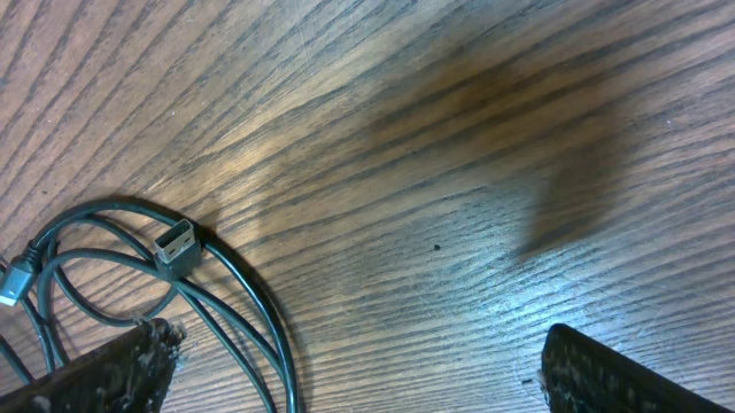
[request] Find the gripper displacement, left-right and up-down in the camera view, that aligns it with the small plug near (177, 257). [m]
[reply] left 0.065, up 0.001
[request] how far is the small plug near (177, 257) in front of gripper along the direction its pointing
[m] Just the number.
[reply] 0.037
